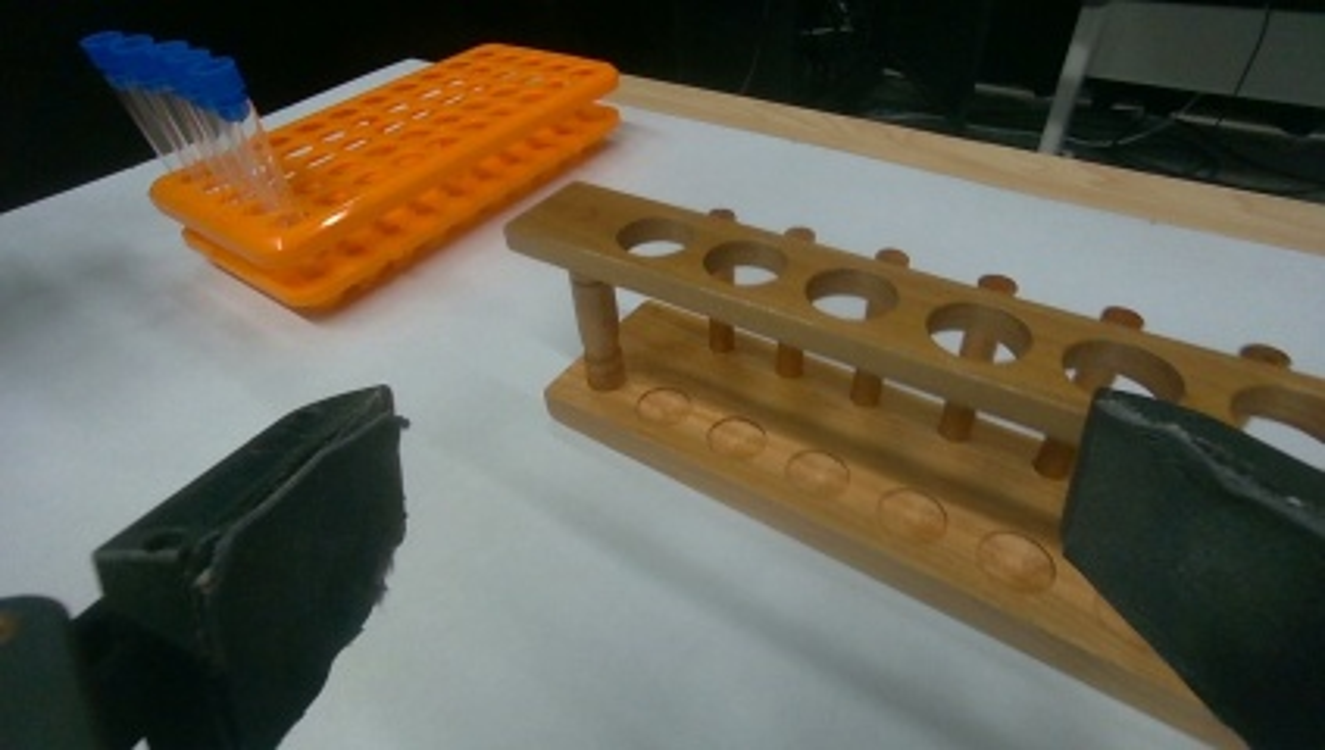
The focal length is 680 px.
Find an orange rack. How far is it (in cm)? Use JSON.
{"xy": [429, 148], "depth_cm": 35.8}
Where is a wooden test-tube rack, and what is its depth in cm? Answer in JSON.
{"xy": [854, 392], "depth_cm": 23.6}
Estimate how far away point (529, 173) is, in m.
0.389
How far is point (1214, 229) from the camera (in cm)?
35.9
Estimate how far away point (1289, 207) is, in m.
0.370
